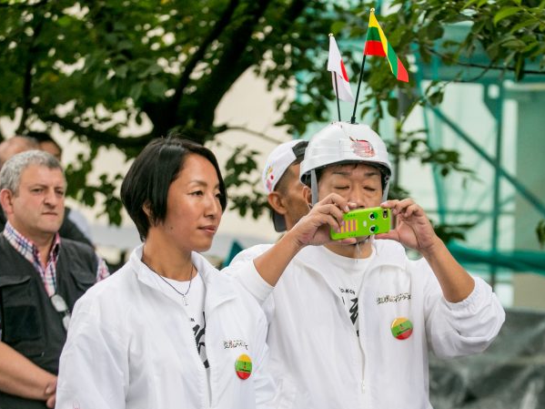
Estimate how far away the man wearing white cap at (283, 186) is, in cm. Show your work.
Edges: (285, 142), (285, 232)
Real span ≈ 34.5 cm
Span in pixels = 232 - 142 = 90 px
Focal length ≈ 1160 px
Depth = focal length · real span / span in pixels = 1160 · 34.5 / 90 = 444.7 cm
